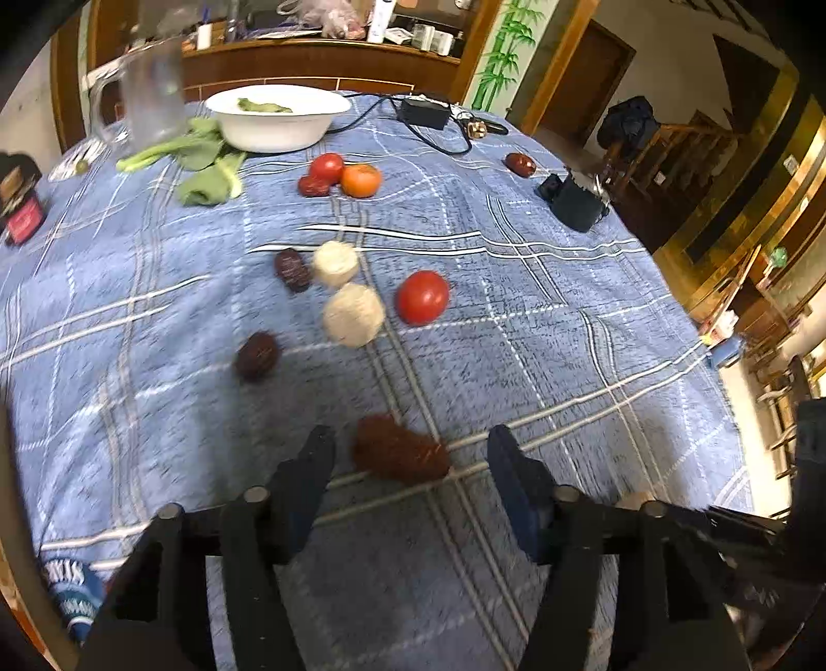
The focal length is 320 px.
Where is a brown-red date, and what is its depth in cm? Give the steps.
Position in the image: (400, 450)
Endpoints: (354, 434), (448, 472)
Apparent size = √((448 - 354)² + (472 - 434)²) = 101 px
Real size ≈ 4.7 cm
Distance from the camera = focal length × real size / apparent size = 320 × 4.7 / 101 = 14.9 cm
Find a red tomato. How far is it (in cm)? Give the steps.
Position in the image: (422, 298)
Endpoints: (400, 320), (443, 277)
Apparent size = √((443 - 400)² + (320 - 277)²) = 61 px
Real size ≈ 3.5 cm
Distance from the camera = focal length × real size / apparent size = 320 × 3.5 / 61 = 18.4 cm
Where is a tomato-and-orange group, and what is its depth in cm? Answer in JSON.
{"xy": [348, 175], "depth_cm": 22.9}
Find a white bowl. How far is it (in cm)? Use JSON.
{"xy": [279, 122], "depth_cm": 20.9}
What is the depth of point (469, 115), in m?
0.439
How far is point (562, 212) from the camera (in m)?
0.312
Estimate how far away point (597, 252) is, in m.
0.300
